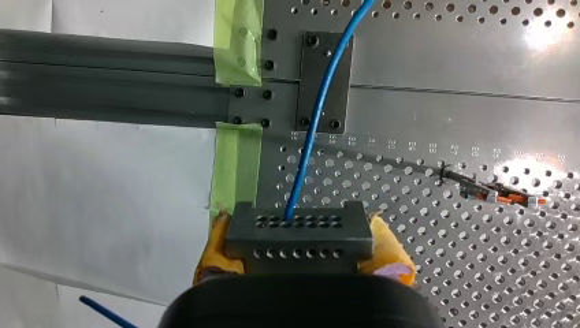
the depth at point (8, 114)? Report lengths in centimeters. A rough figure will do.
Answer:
48 centimeters
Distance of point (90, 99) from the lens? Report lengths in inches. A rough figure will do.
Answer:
18 inches
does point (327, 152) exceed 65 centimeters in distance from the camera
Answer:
no
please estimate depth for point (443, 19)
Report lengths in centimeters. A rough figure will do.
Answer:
40 centimeters
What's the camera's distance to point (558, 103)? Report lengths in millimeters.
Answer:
394 millimeters
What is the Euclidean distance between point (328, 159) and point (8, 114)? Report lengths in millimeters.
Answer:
374 millimeters
